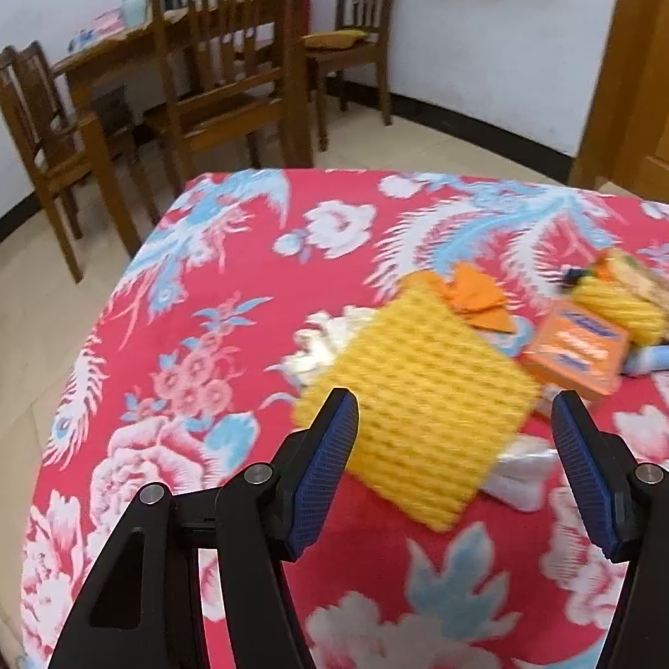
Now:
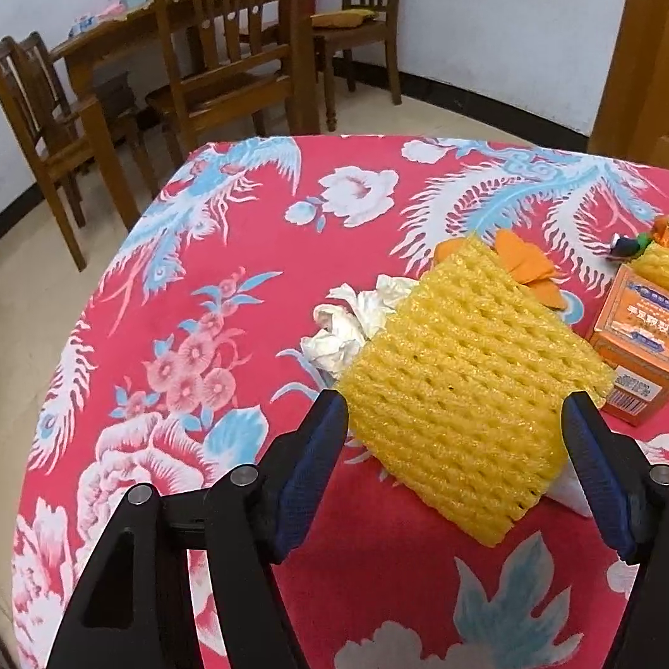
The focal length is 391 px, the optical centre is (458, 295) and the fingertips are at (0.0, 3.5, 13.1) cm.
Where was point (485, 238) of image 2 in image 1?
[448, 269]
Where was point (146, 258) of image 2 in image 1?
[151, 281]
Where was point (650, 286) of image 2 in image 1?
[584, 313]
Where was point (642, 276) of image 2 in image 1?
[578, 304]
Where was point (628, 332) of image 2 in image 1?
[556, 354]
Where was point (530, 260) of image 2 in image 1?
[485, 289]
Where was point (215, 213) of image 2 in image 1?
[212, 242]
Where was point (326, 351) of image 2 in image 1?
[302, 368]
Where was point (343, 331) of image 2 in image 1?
[318, 352]
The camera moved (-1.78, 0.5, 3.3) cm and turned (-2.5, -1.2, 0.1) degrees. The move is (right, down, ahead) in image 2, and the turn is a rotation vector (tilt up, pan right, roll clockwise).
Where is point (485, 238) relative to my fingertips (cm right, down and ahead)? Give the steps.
Same point in image 1: (448, 269)
Lens distortion: small
With the camera's turn undone = (448, 269) rotated by (2.5, 1.2, -0.1) degrees = (456, 252)
Disparity in x = 456 − 485 = -29 px
Pixels from centre = 456 − 458 = -2 px
Depth = (focal length × move right − pixels from centre × move ahead) / disparity = (391 × (-1.78) − (-2) × 3.3) / (-29) = (-695.98 − (-6.6)) / (-29) = -689.38 / (-29) = 23.8 cm
Right of the camera = (x − centre x) × depth / focal length = (485 − 458) × 23.8 / 391 = 1.6 cm
Down from the camera = (y − centre y) × depth / focal length = (238 − 295) × 23.8 / 391 = -3.5 cm
Offset = (right, down, depth) − fingertips = (1.6, -3.5, 23.8) − (0.0, 3.5, 13.1) = (1.6, -7.0, 10.7) cm
Would closing now pinch that exact spot? no
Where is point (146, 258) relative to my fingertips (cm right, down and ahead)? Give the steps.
Same point in image 1: (151, 281)
Lens distortion: too large to triangulate
Depth by eye ≈ 20.7 cm
Right of the camera ≈ -21.7 cm
Down from the camera ≈ -2.6 cm
Offset = (right, down, depth) − fingertips = (-21.7, -2.6, 20.7) − (0.0, 3.5, 13.1) = (-21.7, -6.1, 7.6) cm
Would closing now pinch that exact spot? no
